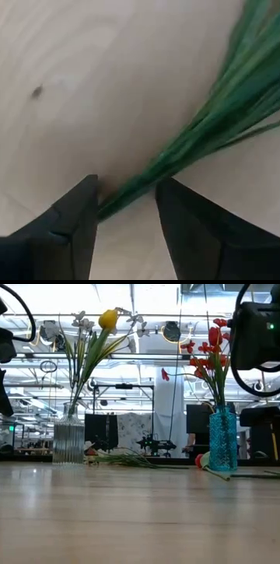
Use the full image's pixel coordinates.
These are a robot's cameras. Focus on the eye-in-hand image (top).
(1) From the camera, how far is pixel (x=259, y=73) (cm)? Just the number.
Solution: 9.8
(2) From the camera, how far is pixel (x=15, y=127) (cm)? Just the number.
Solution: 9.7
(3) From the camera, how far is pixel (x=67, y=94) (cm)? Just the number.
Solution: 9.7
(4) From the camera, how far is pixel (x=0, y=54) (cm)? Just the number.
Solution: 9.2
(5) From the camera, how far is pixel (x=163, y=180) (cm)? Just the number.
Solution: 10.2
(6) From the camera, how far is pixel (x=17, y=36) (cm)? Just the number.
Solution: 9.1
